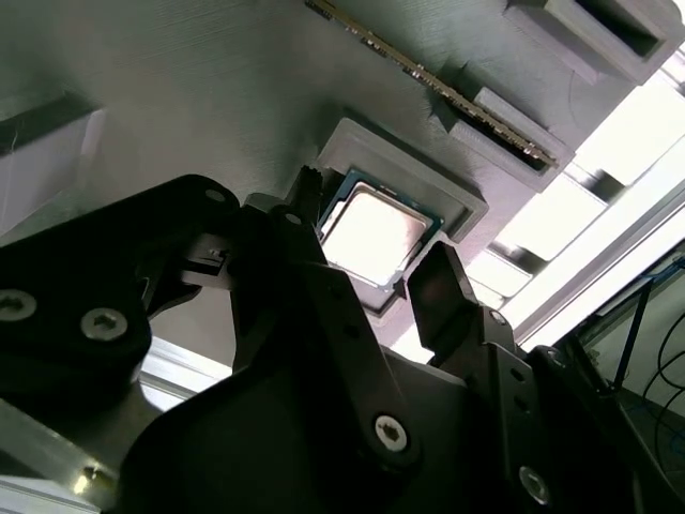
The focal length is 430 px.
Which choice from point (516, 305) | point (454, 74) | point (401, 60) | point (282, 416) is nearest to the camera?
point (282, 416)

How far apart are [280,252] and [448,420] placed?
51 mm

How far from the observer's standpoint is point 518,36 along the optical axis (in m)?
0.124

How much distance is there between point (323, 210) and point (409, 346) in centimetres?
9.1

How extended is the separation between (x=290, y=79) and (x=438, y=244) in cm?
7.3

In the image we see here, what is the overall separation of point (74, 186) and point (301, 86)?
0.093 m

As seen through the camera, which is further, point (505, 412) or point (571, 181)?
point (571, 181)

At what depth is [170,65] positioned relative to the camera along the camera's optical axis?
131 millimetres

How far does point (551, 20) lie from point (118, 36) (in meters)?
0.122

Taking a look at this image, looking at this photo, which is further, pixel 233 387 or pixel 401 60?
pixel 401 60

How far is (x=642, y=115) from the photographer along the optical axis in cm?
14.3

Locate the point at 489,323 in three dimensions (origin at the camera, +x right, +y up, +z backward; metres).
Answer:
(0.041, -0.020, -0.117)

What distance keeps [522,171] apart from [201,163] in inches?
4.14

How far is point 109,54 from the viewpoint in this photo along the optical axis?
0.130m

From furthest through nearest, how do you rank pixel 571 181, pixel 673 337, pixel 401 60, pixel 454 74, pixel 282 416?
pixel 673 337, pixel 571 181, pixel 454 74, pixel 401 60, pixel 282 416

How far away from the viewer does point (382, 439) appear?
0.063 meters

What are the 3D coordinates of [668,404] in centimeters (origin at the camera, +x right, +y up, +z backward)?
(102.8, -47.4, -131.7)

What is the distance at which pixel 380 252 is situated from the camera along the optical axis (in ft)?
0.493

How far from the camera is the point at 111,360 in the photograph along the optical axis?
63mm

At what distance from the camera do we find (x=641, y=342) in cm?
117.3

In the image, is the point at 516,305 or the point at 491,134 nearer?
the point at 491,134

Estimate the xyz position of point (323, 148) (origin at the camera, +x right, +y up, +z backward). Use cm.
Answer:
(-0.6, 3.6, -14.4)

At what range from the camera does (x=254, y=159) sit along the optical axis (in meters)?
0.147
